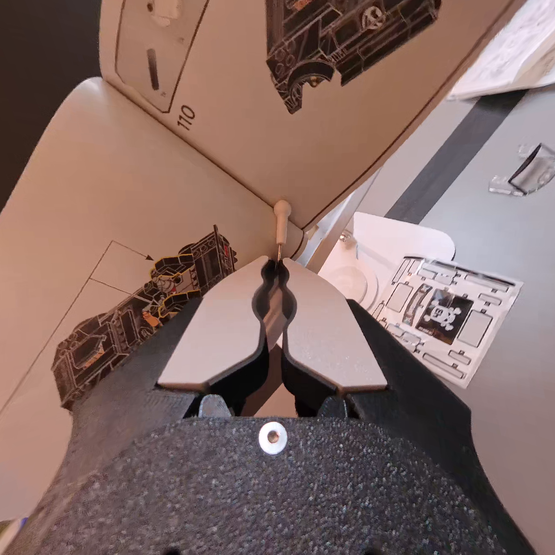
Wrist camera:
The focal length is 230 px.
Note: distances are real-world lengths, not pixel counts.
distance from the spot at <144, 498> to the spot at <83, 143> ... 11.9 cm
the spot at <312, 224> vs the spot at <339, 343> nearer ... the spot at <339, 343>
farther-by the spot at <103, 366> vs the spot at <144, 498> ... 6.3 cm
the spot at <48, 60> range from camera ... 9.6 cm
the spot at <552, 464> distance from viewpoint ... 15.8 cm
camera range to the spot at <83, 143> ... 9.3 cm
